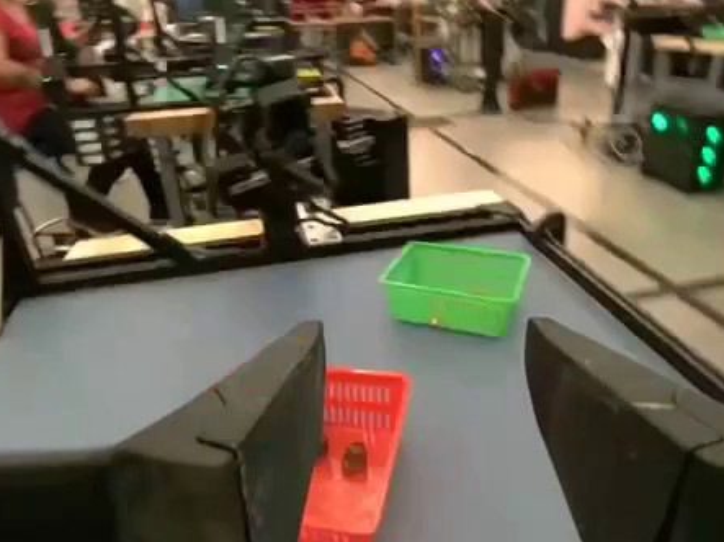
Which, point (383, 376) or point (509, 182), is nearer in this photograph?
point (383, 376)

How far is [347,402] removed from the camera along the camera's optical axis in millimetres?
467

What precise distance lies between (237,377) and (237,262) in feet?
2.344

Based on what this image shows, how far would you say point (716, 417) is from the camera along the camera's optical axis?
0.213 feet

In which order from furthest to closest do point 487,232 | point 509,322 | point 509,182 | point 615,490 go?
point 509,182 > point 487,232 > point 509,322 > point 615,490

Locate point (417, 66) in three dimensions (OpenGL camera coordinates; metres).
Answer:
(0.530, 1.946, -5.003)

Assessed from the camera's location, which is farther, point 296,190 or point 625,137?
point 625,137

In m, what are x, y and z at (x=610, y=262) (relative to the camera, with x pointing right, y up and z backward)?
(1.154, 0.042, -2.441)

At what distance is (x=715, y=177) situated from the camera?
3.021 metres

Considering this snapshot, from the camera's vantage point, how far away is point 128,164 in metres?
2.103

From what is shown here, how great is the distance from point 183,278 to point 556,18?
14.997 ft

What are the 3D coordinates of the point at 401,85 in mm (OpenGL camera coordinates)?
(373, 1751, -4988)

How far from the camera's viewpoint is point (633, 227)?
2744 mm

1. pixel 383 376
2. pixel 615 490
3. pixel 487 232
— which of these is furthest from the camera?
pixel 487 232

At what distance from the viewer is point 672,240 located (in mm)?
2588

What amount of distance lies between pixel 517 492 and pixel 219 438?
1.316ft

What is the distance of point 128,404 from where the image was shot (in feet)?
1.715

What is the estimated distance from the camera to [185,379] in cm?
55.1

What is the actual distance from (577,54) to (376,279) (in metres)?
4.735

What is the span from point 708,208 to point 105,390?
3239 mm

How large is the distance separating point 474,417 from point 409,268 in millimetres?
234

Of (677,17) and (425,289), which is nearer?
(425,289)

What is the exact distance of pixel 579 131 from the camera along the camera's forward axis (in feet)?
14.030
